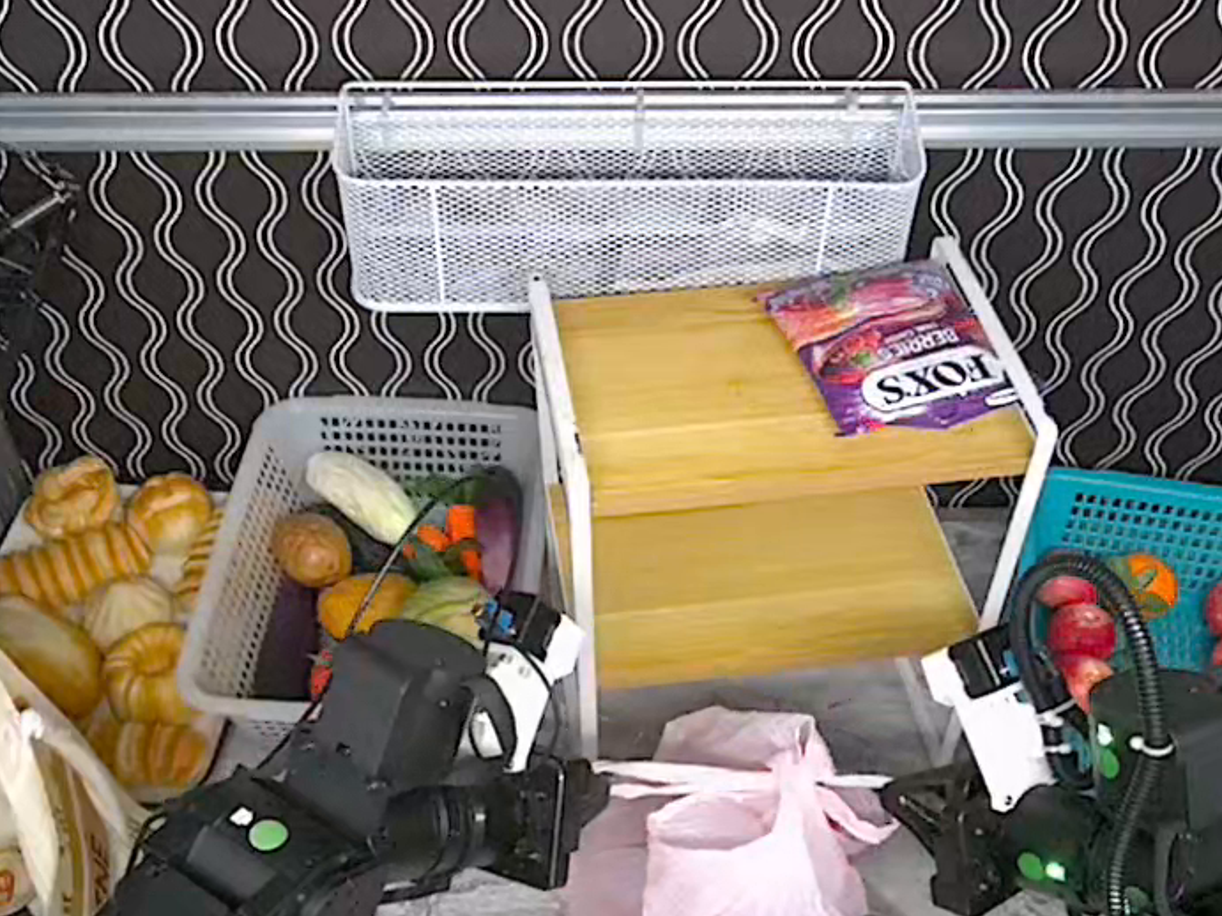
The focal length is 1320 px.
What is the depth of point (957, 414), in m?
0.81
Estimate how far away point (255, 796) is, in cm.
56.8
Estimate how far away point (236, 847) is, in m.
0.54
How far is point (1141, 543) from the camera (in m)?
1.14
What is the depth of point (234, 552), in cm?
107.5
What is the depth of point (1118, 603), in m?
0.57
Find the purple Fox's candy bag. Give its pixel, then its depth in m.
(890, 351), 0.818 m
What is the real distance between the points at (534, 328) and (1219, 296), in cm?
60.9
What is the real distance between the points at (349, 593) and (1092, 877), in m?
0.66
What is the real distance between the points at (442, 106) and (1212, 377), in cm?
69.2
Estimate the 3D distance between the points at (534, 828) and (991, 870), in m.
0.24
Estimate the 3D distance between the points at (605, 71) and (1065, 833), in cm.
63.2
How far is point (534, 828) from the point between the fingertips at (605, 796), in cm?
10.5
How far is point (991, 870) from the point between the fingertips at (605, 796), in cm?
21.6
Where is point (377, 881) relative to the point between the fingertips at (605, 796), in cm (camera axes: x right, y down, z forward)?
-10.3, 1.6, -19.2
